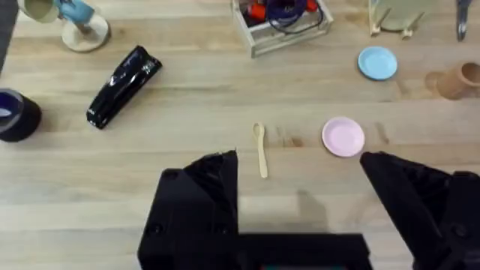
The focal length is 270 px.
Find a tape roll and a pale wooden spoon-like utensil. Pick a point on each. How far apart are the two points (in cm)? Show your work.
Tape roll: at (15, 116), depth ≈ 49.9 cm
Pale wooden spoon-like utensil: at (261, 148), depth ≈ 52.3 cm
Offset across the image ≈ 45.6 cm
Depth offset = 52.3 - 49.9 = 2.4 cm
Total distance = √(offset across the image² + depth offset²) = √(45.6² + 2.4²) = 45.7 cm
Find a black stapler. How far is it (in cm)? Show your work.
Location: (123, 85)
Opposite edges: (87, 120), (149, 55)
Size in the image = √((149 - 87)² + (120 - 55)²) = 90 px
True size ≈ 17.2 cm
Distance from the camera = focal length · true size / size in the image = 270 · 17.2 / 90 = 51.6 cm
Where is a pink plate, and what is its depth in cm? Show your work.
Location: (344, 138)
Opposite edges: (321, 137), (364, 137)
Size in the image = 364 - 321 = 43 px
True size ≈ 8.2 cm
Distance from the camera = focal length · true size / size in the image = 270 · 8.2 / 43 = 51.5 cm
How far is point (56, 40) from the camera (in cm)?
61.1
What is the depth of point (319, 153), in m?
0.52
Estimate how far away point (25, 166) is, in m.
0.52
